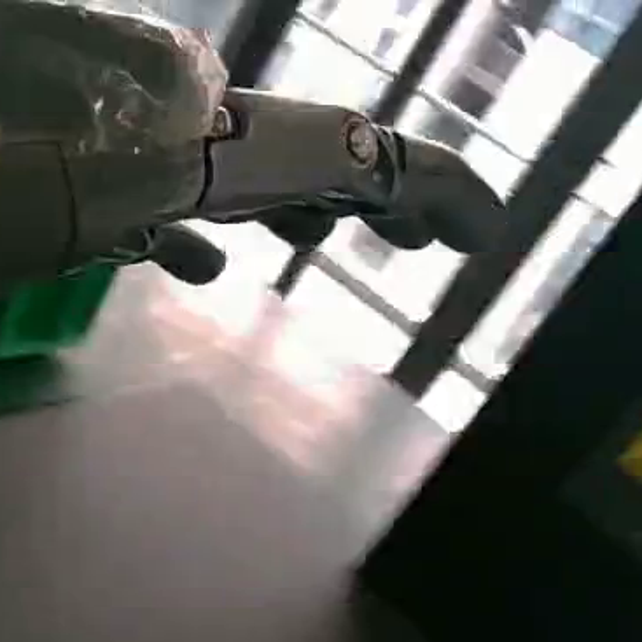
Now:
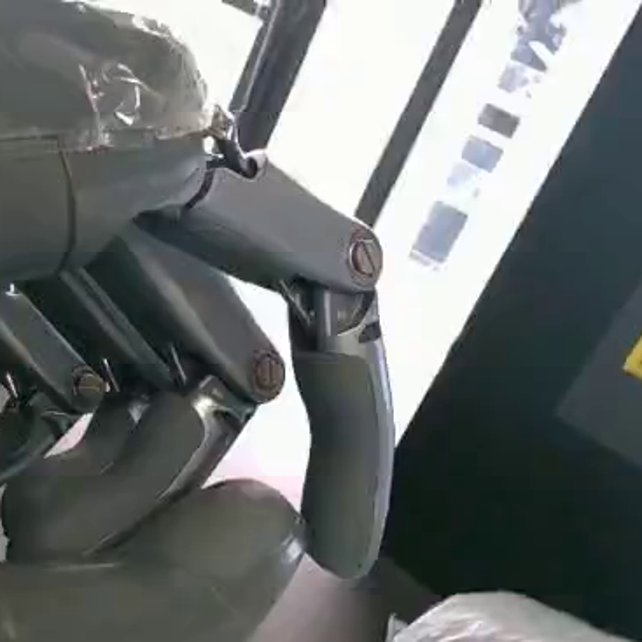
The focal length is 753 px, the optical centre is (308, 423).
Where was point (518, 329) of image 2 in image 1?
[533, 411]
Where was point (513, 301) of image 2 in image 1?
[532, 385]
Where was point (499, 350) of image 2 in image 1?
[513, 427]
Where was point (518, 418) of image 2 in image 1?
[523, 490]
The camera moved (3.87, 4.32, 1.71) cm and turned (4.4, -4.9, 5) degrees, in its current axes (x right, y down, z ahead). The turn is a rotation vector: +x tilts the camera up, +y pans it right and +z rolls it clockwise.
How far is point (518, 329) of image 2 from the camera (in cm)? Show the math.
In image 1: (533, 411)
Lens distortion: small
Without the rotation = (533, 411) rotated by (-4.4, 4.9, -5) degrees = (606, 446)
Disparity in y = 446 − 329 = 117 px
Pixels from centre = 446 − 423 = 23 px
Depth = (focal length × move down − pixels from centre × move ahead) ÷ disparity = (753 × 4.32 − 23 × 1.71) ÷ 117 = (3252.96 − 39.33) ÷ 117 = 3213.63 ÷ 117 = 27.5 cm
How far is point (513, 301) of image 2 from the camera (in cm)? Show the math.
In image 1: (532, 385)
Lens distortion: small
Without the rotation = (532, 385) rotated by (-4.4, 4.9, -5) degrees = (602, 420)
Disparity in y = 420 − 301 = 119 px
Pixels from centre = 420 − 423 = -3 px
Depth = (focal length × move down − pixels from centre × move ahead) ÷ disparity = (753 × 4.32 − (-3) × 1.71) ÷ 119 = (3252.96 − (-5.13)) ÷ 119 = 3258.09 ÷ 119 = 27.4 cm
